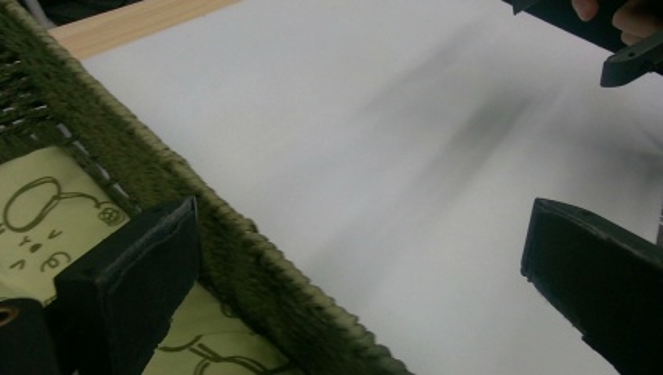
the pale printed cloth at pixel column 47, row 203 distance to camera (centimetres) = 19.9
distant one of the point at column 225, row 342, the point at column 265, row 24 = point at column 265, row 24
camera-to-point at column 211, row 169 distance (centimetres) = 27.2
the point at column 380, row 285 range from camera (centimetres) = 23.8
farthest of the point at column 440, row 336 and the point at column 143, row 308 = point at column 440, row 336
the point at column 352, row 44 z-depth (centimetres) = 40.0
